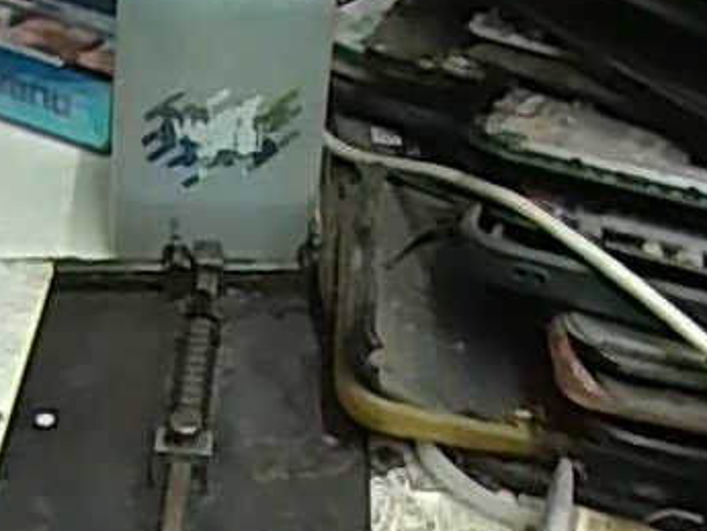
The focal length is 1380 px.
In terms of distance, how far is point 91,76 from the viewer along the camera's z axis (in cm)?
39.9

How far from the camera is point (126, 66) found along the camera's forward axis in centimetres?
33.2

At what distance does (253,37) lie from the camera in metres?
0.324

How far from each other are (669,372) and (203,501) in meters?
0.098

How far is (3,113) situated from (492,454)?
0.203 metres

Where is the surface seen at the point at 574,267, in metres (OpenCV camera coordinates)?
(0.045, 0.000, 0.285)

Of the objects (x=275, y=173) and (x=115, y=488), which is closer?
(x=115, y=488)

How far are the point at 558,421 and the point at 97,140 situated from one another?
181mm

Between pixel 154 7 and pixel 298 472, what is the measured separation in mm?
116

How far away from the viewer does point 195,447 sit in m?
0.284

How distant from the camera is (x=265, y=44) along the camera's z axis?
1.062 feet

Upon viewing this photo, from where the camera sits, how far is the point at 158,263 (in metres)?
0.343

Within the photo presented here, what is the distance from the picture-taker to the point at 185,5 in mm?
322

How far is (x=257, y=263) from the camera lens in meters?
0.348

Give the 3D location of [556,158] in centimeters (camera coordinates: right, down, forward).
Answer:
(4.2, -2.2, 29.3)

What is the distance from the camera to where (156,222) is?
1.126 feet

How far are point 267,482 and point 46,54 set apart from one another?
177mm

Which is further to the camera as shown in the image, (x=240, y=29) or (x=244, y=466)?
(x=240, y=29)

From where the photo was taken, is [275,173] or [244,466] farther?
[275,173]

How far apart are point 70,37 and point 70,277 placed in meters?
0.098

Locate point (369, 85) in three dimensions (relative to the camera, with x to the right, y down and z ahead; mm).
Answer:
(4, -50, 384)
